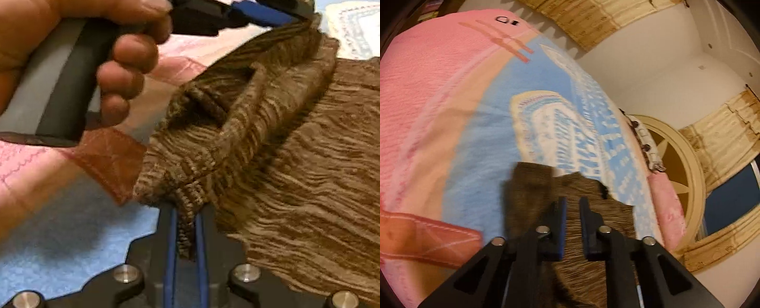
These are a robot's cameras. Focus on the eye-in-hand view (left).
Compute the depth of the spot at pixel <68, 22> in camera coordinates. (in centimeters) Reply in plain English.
The z-distance from the camera to the spot at pixel <68, 22> is 13.1 cm.
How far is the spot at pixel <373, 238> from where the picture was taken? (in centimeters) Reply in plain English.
The camera sees the spot at pixel <373, 238> at a depth of 14.7 cm.
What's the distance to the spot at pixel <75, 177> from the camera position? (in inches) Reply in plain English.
The spot at pixel <75, 177> sits 8.9 in from the camera.
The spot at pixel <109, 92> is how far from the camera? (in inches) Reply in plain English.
The distance between the lens and the spot at pixel <109, 92> is 5.5 in.
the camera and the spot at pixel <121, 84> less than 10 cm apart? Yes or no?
No
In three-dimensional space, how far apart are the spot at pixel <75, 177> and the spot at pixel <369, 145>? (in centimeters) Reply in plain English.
distance from the spot at pixel <75, 177> to the spot at pixel <369, 145> is roughly 21.0 cm
